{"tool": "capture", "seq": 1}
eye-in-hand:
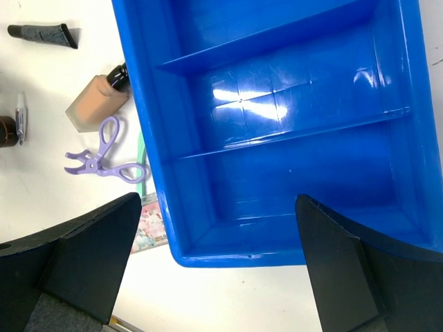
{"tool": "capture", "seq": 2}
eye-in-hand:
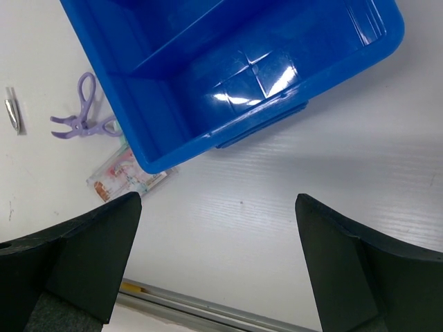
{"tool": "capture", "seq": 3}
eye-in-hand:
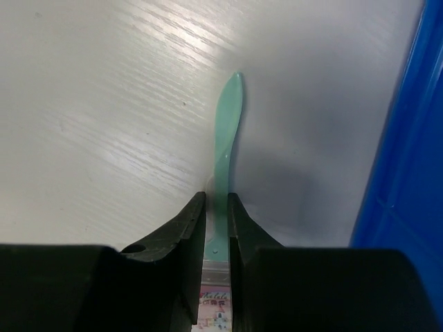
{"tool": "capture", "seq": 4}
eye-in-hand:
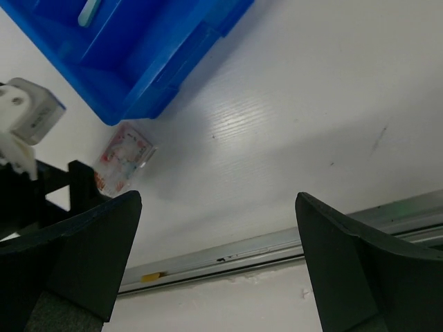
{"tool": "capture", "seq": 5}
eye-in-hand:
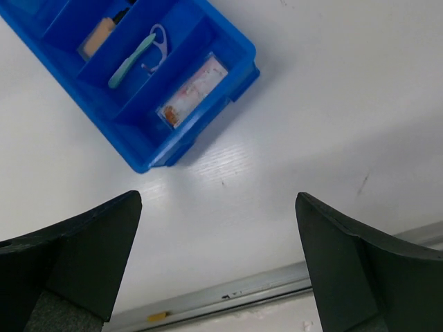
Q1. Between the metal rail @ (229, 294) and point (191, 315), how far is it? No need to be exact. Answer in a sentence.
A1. I get 3 inches.

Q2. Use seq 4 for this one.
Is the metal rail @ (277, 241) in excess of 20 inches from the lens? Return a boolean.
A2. false

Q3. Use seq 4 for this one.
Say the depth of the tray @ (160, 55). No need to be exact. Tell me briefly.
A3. 10 inches from the camera.

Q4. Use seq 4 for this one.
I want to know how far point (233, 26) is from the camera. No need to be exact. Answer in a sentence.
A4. It's about 12 inches away.

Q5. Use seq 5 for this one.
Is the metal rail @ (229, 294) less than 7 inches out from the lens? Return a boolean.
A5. false

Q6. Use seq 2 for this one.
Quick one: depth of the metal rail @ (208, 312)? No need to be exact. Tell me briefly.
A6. 14 inches from the camera.

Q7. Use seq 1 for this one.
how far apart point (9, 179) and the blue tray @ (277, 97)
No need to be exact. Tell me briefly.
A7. roughly 16 inches

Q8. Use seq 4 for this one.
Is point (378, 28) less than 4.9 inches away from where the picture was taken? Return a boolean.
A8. false

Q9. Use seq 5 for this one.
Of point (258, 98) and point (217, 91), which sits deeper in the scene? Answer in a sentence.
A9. I think point (258, 98).

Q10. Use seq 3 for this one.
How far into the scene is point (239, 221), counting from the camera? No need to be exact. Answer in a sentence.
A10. The camera is 4 inches from point (239, 221).

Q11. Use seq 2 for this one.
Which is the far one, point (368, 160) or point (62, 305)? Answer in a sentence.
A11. That would be point (368, 160).

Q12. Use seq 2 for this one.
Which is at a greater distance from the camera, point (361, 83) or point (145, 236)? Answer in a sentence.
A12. Point (145, 236) is the farther one.

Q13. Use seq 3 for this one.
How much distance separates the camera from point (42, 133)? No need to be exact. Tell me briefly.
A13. About 6 inches.

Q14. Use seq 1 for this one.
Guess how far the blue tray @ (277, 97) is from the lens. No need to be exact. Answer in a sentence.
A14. It's roughly 10 inches from the lens.

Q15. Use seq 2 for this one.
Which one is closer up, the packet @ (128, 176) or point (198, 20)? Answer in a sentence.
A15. It's point (198, 20).

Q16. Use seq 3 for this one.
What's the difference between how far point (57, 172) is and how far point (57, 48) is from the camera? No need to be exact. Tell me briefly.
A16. 1 inch behind.

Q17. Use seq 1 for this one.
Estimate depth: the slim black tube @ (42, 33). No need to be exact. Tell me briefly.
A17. Somewhere near 13 inches.

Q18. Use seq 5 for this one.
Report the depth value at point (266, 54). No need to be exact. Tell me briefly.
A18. Looks like 15 inches.

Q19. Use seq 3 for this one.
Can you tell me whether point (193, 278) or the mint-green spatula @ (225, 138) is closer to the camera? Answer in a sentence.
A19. Point (193, 278) is closest.

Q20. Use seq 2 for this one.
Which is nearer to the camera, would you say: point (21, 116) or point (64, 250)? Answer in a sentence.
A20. Point (64, 250) sits closer.

